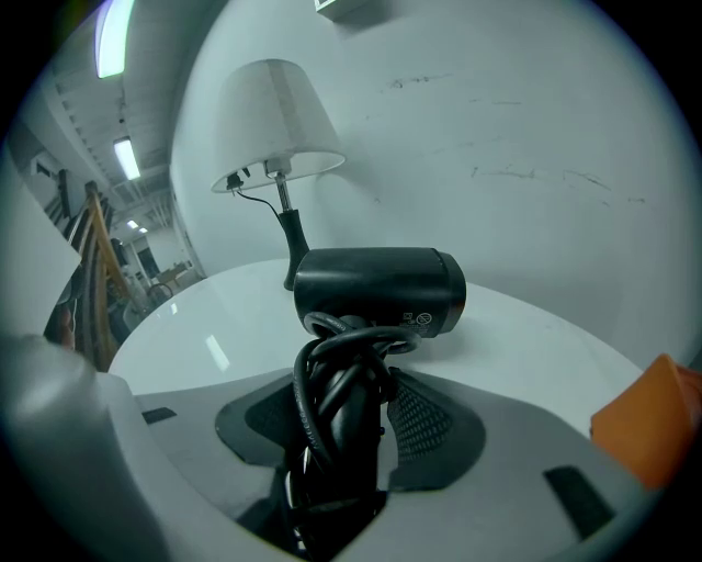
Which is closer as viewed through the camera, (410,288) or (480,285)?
(410,288)

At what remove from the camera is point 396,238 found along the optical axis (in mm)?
295

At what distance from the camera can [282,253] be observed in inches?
21.21

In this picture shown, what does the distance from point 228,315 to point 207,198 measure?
1047 millimetres

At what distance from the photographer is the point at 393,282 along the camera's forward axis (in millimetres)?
107

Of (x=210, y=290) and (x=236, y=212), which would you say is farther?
(x=236, y=212)

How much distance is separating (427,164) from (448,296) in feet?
0.707

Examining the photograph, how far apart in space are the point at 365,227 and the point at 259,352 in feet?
0.924

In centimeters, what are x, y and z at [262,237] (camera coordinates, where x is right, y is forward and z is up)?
(-34.1, 57.8, 17.1)

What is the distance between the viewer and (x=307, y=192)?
35.4 cm

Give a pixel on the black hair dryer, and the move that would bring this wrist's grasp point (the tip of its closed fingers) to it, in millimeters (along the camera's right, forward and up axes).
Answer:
(377, 289), offset (24, 1, 48)

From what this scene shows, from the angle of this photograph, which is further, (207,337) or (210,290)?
(210,290)

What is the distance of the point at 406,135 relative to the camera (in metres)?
0.195

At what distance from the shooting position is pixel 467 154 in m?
0.165

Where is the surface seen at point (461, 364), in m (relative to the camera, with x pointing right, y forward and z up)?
(0.104, 0.131, -0.078)

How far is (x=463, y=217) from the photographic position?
0.213 metres

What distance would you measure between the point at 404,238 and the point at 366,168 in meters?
0.142

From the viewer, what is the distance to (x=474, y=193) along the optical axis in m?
0.187
